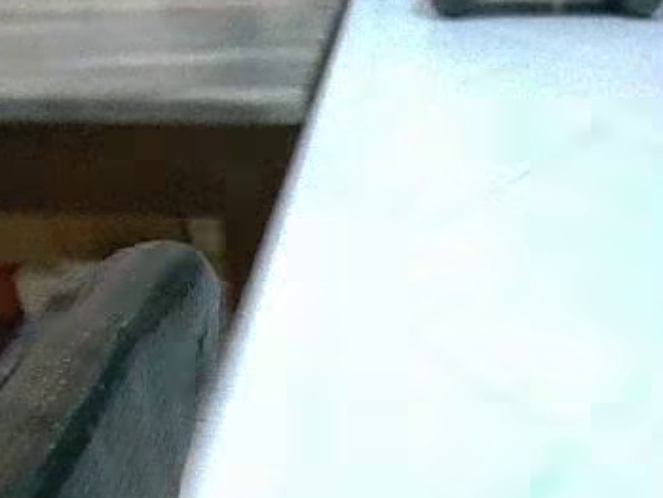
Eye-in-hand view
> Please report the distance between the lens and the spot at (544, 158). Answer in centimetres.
Somewhere near 36.6 cm.
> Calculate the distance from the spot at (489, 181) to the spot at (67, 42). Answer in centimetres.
roughly 35.6 cm
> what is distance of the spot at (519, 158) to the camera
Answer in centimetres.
Roughly 36.7 cm from the viewpoint.
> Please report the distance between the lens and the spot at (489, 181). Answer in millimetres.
It's about 345 mm away.
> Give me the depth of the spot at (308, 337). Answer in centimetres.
The depth is 24.1 cm.
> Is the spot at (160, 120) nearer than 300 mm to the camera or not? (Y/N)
N
